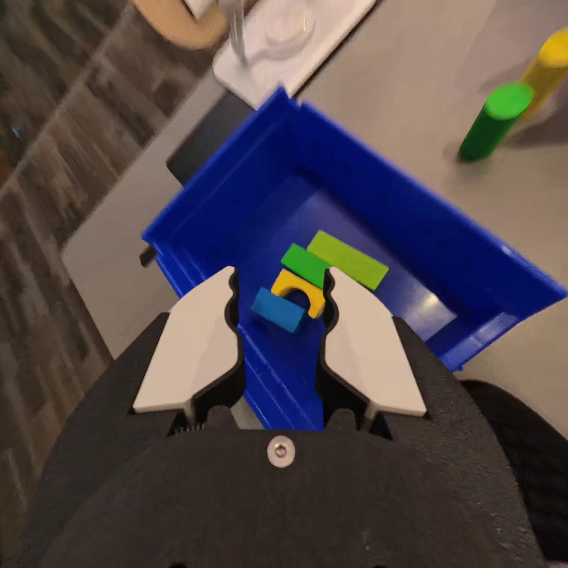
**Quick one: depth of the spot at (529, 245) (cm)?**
23.3 centimeters

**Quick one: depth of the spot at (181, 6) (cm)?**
21.4 centimeters

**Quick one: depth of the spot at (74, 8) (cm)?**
205.8 centimeters

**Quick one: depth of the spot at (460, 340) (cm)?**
20.2 centimeters

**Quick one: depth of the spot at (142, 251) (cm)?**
39.2 centimeters

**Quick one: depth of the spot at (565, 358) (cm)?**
21.4 centimeters

